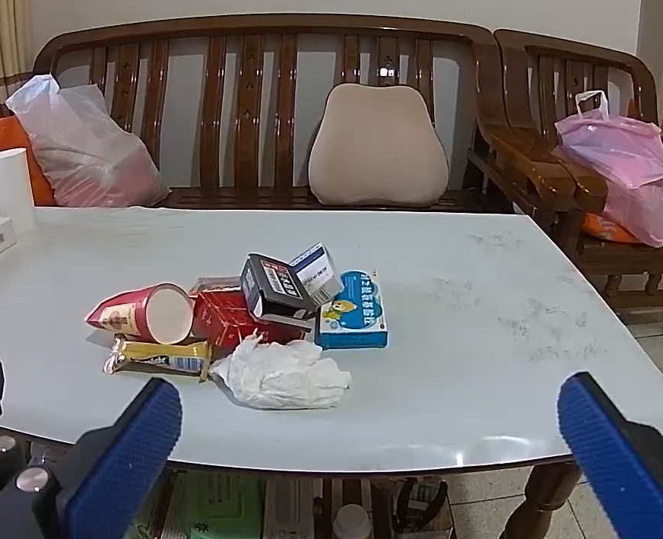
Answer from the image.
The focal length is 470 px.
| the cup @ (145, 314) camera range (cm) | 36.5 |
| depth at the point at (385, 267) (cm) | 56.6 |
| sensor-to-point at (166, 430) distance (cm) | 10.7 |
